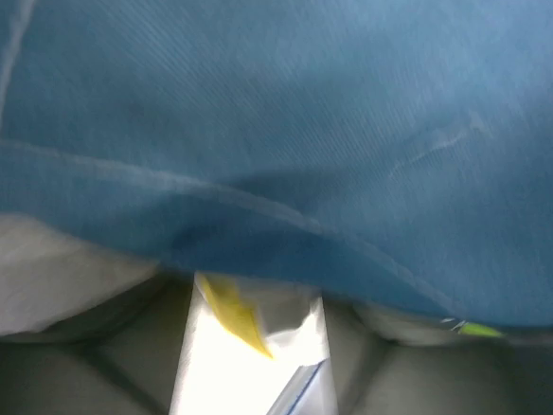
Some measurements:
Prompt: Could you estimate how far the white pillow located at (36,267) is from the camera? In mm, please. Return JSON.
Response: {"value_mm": 100}

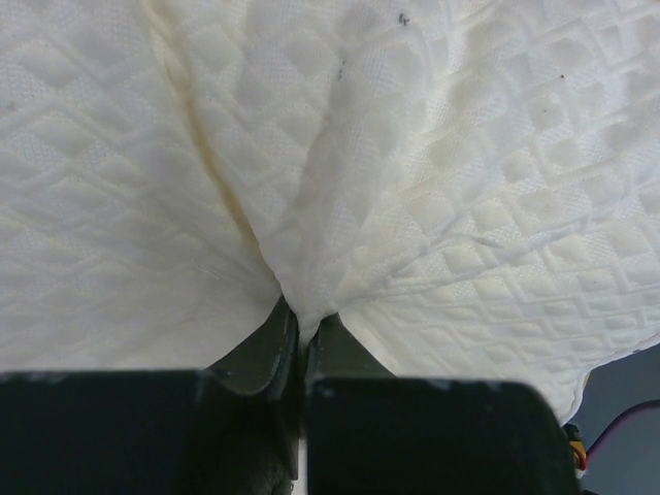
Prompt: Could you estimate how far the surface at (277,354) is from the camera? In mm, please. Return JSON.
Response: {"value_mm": 86}

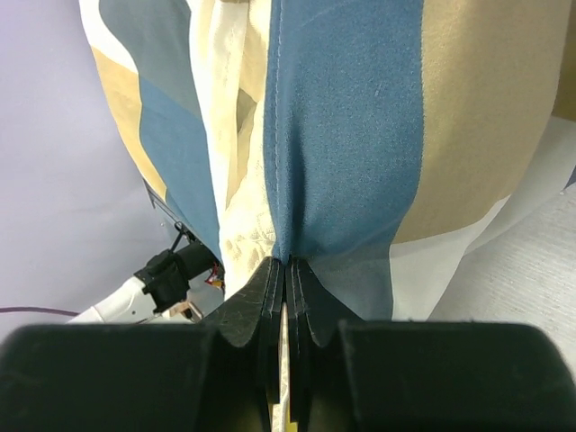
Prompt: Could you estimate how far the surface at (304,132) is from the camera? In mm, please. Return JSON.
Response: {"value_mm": 118}

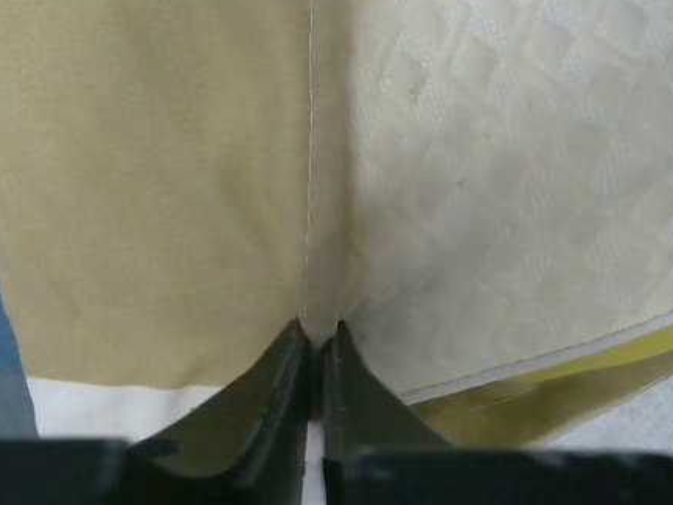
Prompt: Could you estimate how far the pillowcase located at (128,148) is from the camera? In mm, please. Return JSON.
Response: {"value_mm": 167}

